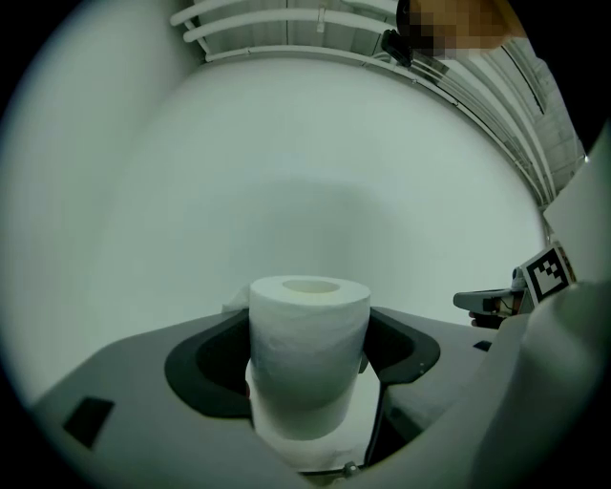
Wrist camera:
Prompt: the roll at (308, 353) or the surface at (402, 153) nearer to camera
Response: roll at (308, 353)

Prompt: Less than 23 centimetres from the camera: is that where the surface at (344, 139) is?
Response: no

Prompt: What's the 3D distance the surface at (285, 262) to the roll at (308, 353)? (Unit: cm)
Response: 29.2

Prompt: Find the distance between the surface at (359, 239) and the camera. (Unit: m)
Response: 0.379

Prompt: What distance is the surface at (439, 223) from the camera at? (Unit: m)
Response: 0.410

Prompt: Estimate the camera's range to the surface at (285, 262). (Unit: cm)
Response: 35.6

